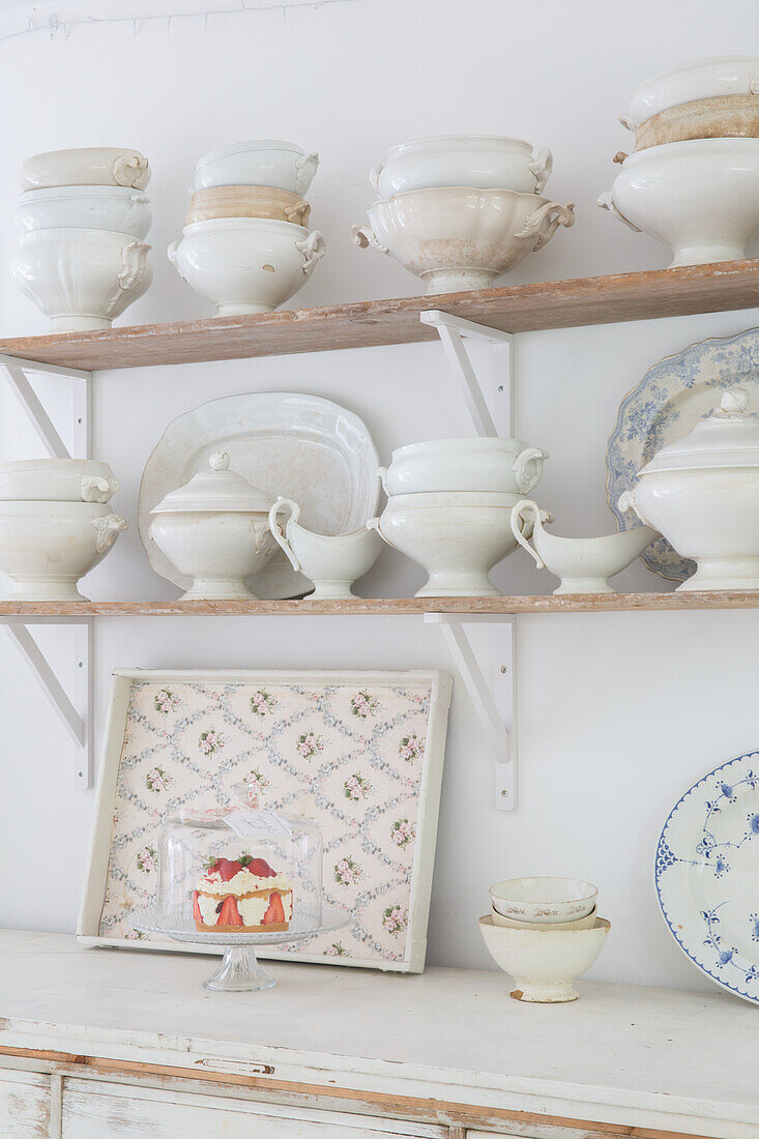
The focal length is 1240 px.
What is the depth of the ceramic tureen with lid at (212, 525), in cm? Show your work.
Edges: (217, 450), (216, 600)
Physical span ≈ 20.9 cm
Apparent span = √((217 − 216)² + (600 − 450)²) = 150 px
Distance = focal length × physical span ÷ apparent span = 1240 × 20.9 ÷ 150 = 172.8 cm
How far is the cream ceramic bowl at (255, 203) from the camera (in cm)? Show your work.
Edges: (189, 205), (310, 207)
Physical span ≈ 16.9 cm
Apparent span = √((310 − 189)² + (207 − 205)²) = 121 px
Distance = focal length × physical span ÷ apparent span = 1240 × 16.9 ÷ 121 = 173.2 cm
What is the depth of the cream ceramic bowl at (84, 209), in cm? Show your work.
Edges: (17, 207), (152, 214)
Physical span ≈ 19.7 cm
Apparent span = √((152 − 17)² + (214 − 207)²) = 135 px
Distance = focal length × physical span ÷ apparent span = 1240 × 19.7 ÷ 135 = 180.9 cm
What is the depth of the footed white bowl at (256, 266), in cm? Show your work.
Edges: (167, 250), (324, 250)
Physical span ≈ 22.0 cm
Apparent span = 324 − 167 = 157 px
Distance = focal length × physical span ÷ apparent span = 1240 × 22.0 ÷ 157 = 173.8 cm
